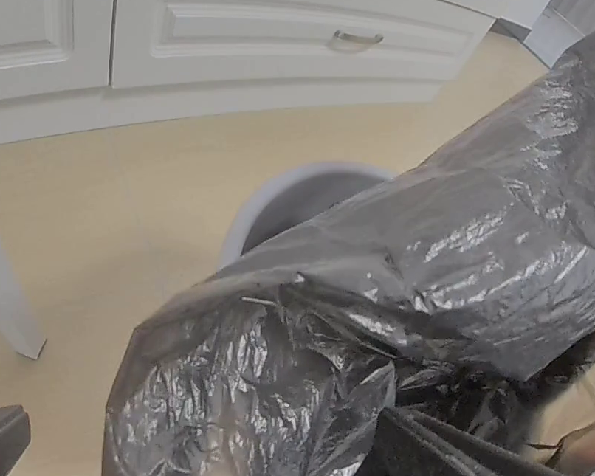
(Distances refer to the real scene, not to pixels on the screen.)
> I'm wondering how far point [100, 311] is from point [291, 42].
Roughly 46.8 cm
> I'm wondering how far point [37, 431] is from point [55, 252].
Roughly 20.1 cm
> I'm wondering how far point [254, 144] is from point [134, 87].
Roughly 21.3 cm
> Let me know the depth of point [55, 252].
Roughly 37.9 cm
